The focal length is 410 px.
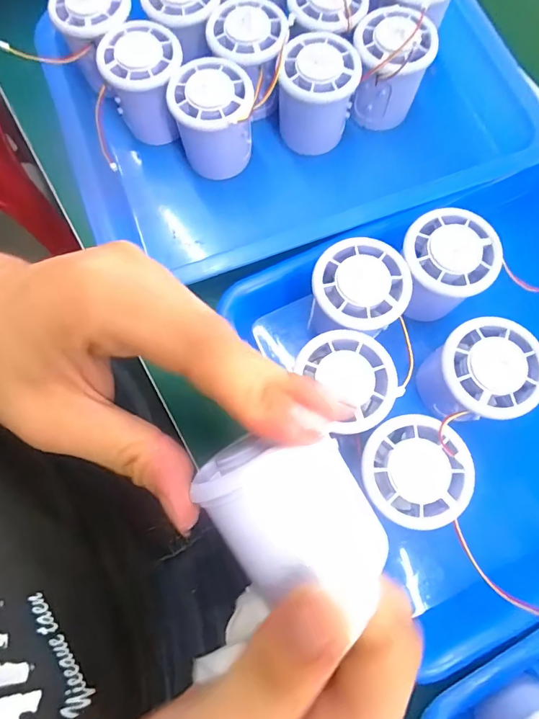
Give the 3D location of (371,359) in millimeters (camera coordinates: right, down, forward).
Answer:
(56, 0, 227)

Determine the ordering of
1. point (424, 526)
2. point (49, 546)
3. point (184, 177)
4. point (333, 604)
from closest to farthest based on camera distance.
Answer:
1. point (333, 604)
2. point (424, 526)
3. point (49, 546)
4. point (184, 177)

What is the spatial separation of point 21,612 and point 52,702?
0.05m

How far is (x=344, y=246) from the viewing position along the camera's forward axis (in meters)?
0.24

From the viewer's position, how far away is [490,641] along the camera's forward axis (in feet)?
0.72

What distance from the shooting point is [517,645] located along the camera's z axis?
0.22m

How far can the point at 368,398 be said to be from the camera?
0.22m

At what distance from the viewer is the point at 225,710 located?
0.12 m

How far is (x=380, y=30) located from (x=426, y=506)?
0.30 metres

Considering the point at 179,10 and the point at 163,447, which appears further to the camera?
the point at 179,10

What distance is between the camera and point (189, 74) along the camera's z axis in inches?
10.67

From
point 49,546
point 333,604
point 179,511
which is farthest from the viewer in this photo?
point 49,546

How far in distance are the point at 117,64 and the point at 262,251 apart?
0.523 ft

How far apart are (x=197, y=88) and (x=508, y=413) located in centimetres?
27.4

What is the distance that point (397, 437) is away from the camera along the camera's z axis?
8.56 inches

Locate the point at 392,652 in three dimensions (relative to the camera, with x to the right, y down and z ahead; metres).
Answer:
(0.038, 0.090, 0.126)

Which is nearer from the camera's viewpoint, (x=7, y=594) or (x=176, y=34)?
(x=7, y=594)

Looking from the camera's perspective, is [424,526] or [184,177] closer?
[424,526]

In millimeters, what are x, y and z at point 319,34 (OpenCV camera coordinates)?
(33, -217, 273)

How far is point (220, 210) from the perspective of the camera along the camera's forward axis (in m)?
0.37

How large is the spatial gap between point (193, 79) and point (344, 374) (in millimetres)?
216

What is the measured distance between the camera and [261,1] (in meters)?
0.28

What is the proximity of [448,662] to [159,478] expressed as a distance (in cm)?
19.3
